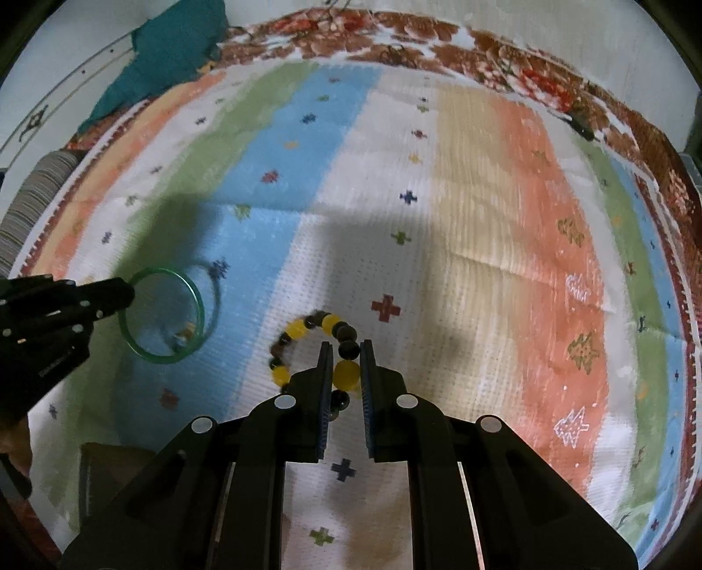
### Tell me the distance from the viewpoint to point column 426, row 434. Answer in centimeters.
Its depth is about 6 cm.

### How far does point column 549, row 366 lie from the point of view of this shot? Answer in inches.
About 7 in.

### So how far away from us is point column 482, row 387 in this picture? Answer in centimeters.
16 cm or so.

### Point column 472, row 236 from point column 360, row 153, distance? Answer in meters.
Around 0.14 m.

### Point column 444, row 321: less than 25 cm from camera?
yes

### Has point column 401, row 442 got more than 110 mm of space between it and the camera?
no

